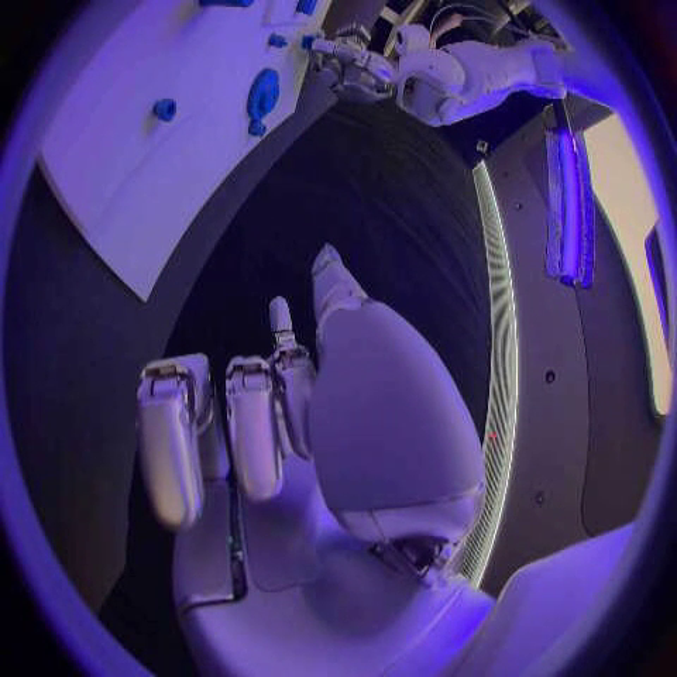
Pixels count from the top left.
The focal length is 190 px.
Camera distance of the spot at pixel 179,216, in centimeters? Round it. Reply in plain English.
The spot at pixel 179,216 sits 16cm from the camera.
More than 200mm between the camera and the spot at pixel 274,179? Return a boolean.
true
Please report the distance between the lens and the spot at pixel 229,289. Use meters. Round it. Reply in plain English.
The estimated depth of the spot at pixel 229,289 from the camera is 0.30m.
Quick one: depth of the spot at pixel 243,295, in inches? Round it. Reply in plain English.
From the lens, the spot at pixel 243,295 is about 12in away.
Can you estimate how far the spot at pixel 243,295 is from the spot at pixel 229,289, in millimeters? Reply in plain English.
The estimated distance from the spot at pixel 243,295 to the spot at pixel 229,289 is 27mm.
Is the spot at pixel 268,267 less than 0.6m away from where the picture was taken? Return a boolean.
true
